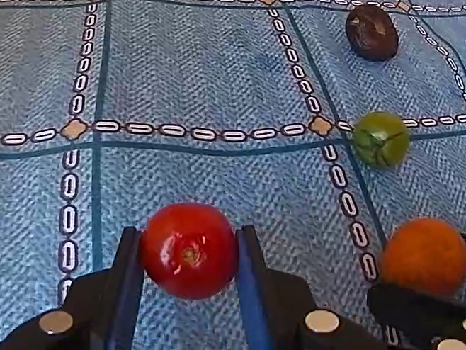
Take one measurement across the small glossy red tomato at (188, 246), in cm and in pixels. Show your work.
Physical size ≈ 2.6 cm
Opposite edges: (188, 203), (188, 298)
Size in the image = 298 - 203 = 95 px
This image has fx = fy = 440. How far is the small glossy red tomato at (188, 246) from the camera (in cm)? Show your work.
Distance from the camera = focal length × physical size / size in the image = 440 × 2.6 / 95 = 12.0 cm
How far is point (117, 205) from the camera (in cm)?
18.2
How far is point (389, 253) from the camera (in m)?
0.160
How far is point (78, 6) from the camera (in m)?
0.287
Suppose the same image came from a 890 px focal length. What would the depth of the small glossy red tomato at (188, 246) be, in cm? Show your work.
Distance from the camera = focal length × physical size / size in the image = 890 × 2.6 / 95 = 24.4 cm
